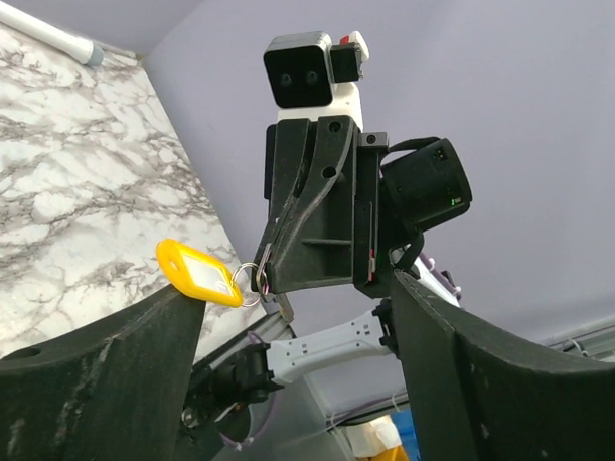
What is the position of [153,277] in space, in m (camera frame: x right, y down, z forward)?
(-0.281, 0.086, 0.723)

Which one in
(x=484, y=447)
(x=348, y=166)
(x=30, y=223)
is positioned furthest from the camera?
(x=30, y=223)

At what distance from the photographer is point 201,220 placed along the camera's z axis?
3.004 ft

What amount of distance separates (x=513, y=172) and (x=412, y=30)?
1.140ft

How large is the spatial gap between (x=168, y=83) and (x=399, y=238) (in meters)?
0.900

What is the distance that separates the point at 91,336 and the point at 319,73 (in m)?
0.215

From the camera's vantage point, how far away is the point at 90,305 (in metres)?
0.598

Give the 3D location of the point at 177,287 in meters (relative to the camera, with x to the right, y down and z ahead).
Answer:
(-0.040, 0.018, 0.122)

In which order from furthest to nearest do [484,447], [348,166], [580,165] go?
[580,165] → [348,166] → [484,447]

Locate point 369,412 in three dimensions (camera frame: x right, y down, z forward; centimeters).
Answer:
(14.7, 42.6, 91.6)

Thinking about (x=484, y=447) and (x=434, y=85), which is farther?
(x=434, y=85)

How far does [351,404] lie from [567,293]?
0.539 m

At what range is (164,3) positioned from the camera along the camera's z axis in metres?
0.896

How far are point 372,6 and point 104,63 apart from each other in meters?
0.600

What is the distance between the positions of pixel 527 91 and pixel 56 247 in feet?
2.787

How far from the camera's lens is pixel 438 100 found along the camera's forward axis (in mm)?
786

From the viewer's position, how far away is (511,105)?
2.416 ft

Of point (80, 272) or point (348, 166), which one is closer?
point (348, 166)

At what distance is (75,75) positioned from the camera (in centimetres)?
78.8

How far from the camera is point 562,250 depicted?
2.425 feet

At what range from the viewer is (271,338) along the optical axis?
0.928m

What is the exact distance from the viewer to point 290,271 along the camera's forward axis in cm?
18.2

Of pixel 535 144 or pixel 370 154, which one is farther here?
pixel 535 144
